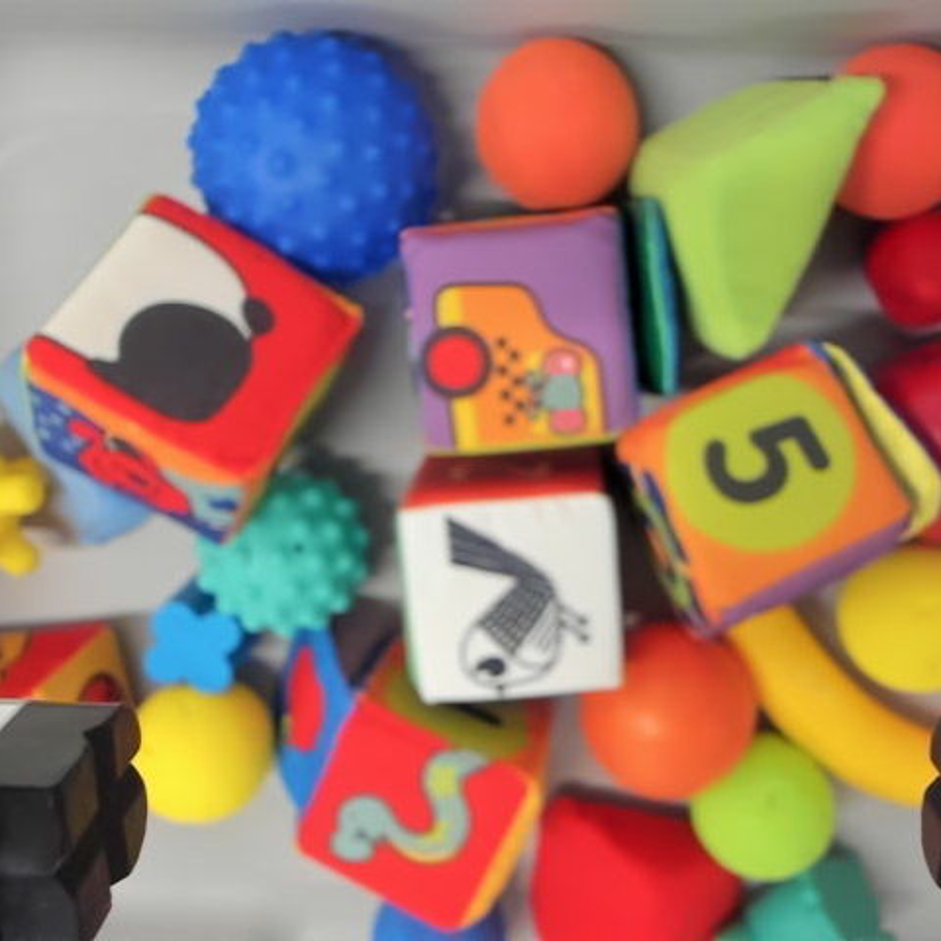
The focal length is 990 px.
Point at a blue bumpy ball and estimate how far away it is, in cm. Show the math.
Position in the image: (312, 142)
Opposite edges: (264, 242), (378, 52)
Size in pixels = sqrt((378 - 264)^2 + (242 - 52)^2) = 222 px
Actual size ≈ 7.6 cm
Depth = focal length * actual size / size in pixels = 990 * 7.6 / 222 = 33.9 cm
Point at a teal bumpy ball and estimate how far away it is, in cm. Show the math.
Position in the image: (291, 569)
Opposite edges: (228, 613), (355, 506)
Size in pixels = sqrt((355 - 228)^2 + (613 - 506)^2) = 166 px
Actual size ≈ 6.5 cm
Depth = focal length * actual size / size in pixels = 990 * 6.5 / 166 = 38.8 cm
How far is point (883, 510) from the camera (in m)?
0.34
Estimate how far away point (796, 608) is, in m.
0.44
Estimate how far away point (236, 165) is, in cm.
33.1
